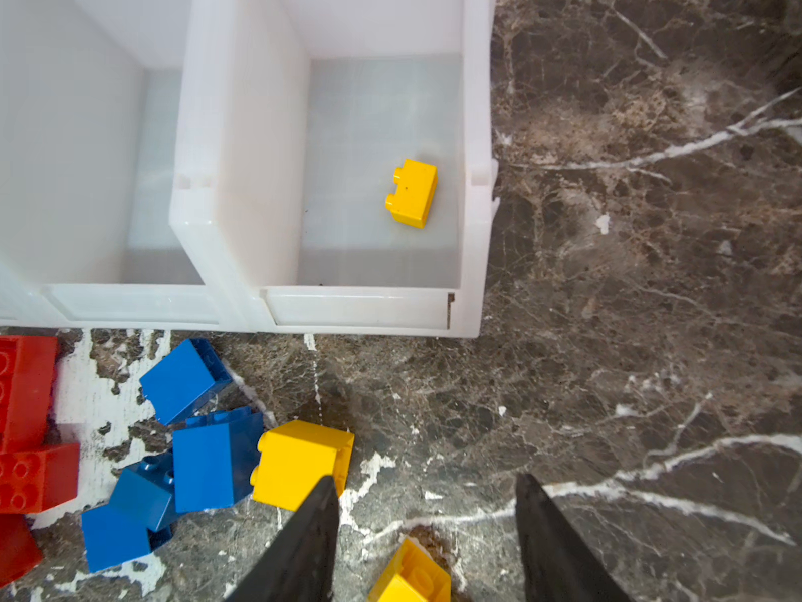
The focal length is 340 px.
Input: Numbering the items starting from the image's left edge, which gets number 1, the yellow lego near (415,178) or the blue brick near (214,448)?
Output: the blue brick
Input: When pixel columns are numbered from the right, which object has the smaller column index, the blue brick near (214,448) or the yellow block near (415,580)?
Output: the yellow block
